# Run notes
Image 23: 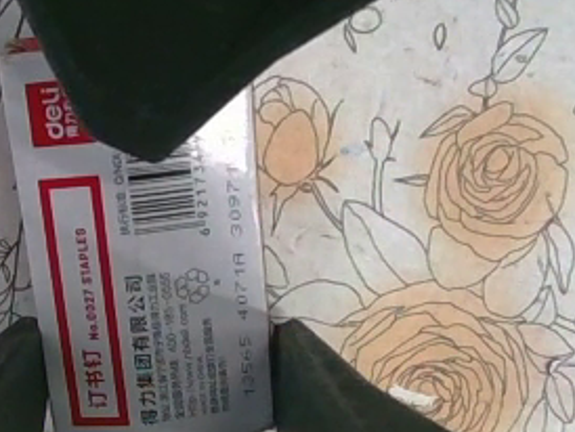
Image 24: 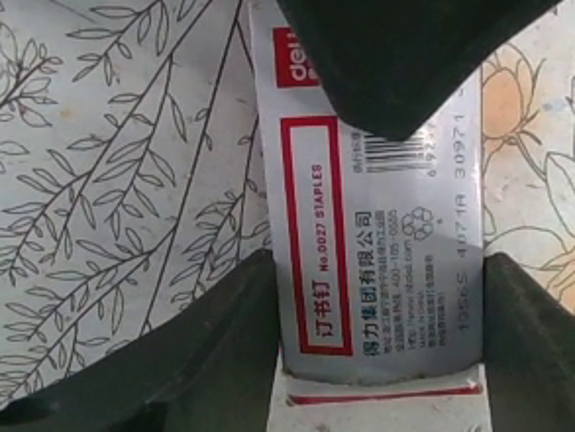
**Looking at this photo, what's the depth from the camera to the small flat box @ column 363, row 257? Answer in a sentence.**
In camera coordinates, the small flat box @ column 363, row 257 has a depth of 13.3 cm.

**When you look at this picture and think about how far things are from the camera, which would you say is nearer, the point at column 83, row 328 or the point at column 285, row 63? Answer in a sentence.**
From the camera's viewpoint, the closer of the point at column 83, row 328 and the point at column 285, row 63 is the point at column 285, row 63.

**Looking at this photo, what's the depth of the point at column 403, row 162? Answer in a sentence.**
Measured from the camera, the point at column 403, row 162 is 12.8 cm away.

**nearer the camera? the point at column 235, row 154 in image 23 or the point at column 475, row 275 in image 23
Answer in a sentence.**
In the depth comparison of the point at column 235, row 154 in image 23 and the point at column 475, row 275 in image 23, the closer one is the point at column 235, row 154 in image 23.

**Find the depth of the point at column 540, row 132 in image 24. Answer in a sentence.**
The picture puts the point at column 540, row 132 in image 24 at a depth of 14.1 cm.

